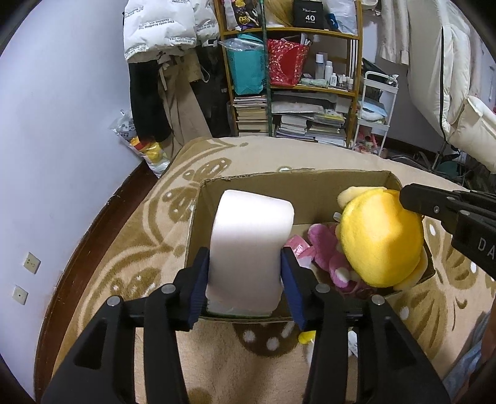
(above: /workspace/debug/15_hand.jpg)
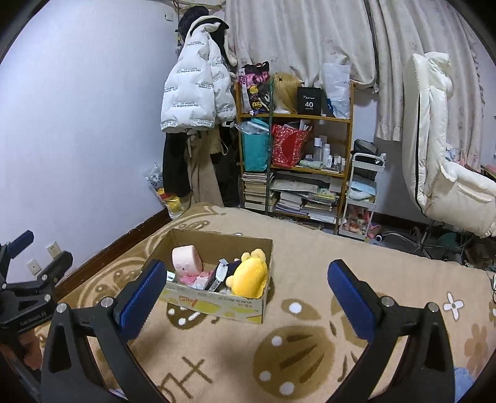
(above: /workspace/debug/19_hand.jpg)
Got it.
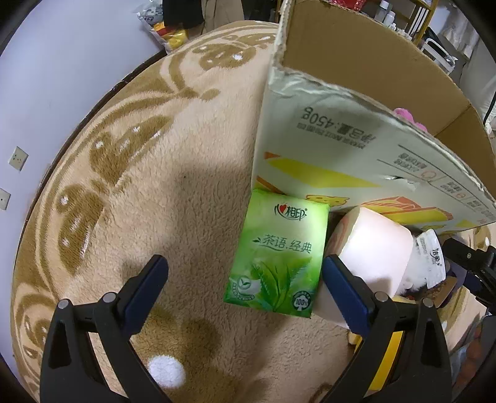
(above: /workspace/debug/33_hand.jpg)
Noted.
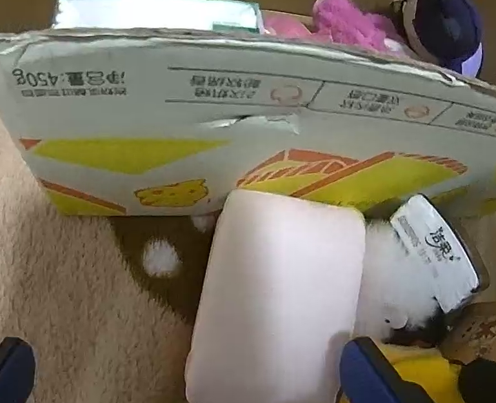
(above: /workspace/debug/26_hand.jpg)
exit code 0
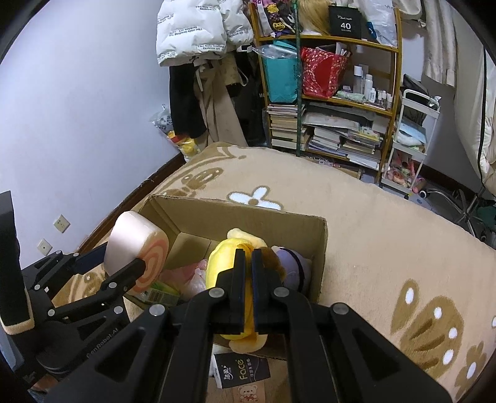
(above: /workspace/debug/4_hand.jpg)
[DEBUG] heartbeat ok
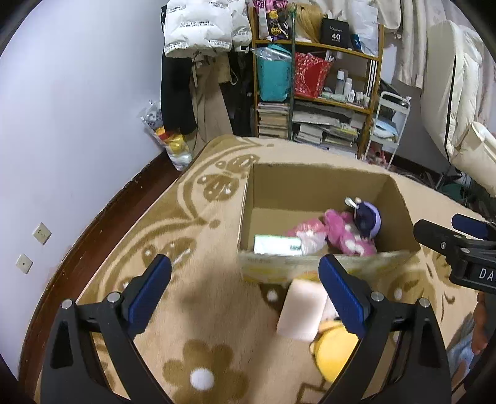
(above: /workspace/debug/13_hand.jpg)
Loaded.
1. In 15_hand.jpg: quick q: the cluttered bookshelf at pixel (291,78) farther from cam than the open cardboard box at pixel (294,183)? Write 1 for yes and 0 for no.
1
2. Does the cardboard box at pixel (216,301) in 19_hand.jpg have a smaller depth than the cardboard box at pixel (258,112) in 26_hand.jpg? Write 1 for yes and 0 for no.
0
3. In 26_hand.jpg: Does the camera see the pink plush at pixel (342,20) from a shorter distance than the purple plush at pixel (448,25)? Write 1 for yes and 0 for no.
0
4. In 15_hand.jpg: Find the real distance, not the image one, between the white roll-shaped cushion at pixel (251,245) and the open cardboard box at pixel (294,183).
131 mm.
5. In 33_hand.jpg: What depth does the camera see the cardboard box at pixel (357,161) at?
66 mm.
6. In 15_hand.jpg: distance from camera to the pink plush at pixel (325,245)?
221 mm.
